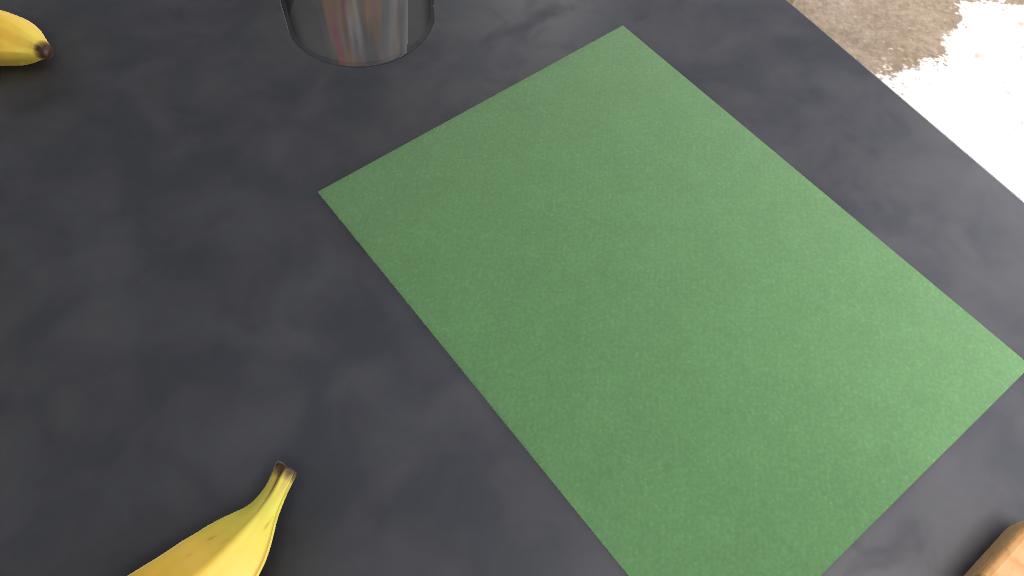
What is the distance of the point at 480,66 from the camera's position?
49.6 centimetres

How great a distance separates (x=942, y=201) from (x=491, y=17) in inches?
12.21

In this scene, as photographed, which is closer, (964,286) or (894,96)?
(964,286)

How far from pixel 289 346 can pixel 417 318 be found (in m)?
0.07

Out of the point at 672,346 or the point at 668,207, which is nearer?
the point at 672,346

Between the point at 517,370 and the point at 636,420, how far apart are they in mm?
64

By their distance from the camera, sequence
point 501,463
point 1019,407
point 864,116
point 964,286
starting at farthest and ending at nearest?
point 864,116 > point 964,286 > point 1019,407 > point 501,463

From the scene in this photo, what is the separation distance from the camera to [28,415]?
36.6cm

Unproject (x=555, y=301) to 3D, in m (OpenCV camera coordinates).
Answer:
(0.023, 0.007, 0.408)

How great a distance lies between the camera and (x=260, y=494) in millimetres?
324

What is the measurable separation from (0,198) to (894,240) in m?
0.51

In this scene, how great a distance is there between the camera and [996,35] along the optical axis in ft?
6.41

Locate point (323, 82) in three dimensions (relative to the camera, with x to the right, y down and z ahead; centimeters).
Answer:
(-12.0, -13.1, 48.4)

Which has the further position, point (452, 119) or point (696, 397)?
point (452, 119)

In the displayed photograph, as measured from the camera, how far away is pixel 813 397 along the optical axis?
386 mm

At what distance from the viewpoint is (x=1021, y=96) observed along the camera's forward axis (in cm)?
184.6

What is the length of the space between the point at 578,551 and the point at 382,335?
14.5 cm

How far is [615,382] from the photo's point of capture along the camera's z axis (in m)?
0.39

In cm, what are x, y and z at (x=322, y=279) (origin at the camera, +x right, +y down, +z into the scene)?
(-10.3, -0.5, 41.1)

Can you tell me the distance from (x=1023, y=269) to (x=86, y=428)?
50.6cm

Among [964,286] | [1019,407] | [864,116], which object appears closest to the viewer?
[1019,407]

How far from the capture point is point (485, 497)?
0.35 meters

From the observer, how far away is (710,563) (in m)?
0.34
